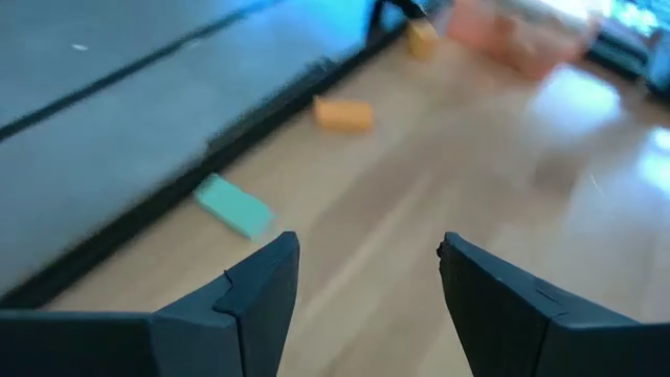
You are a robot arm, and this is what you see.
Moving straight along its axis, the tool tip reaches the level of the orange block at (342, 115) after 28.9 cm.
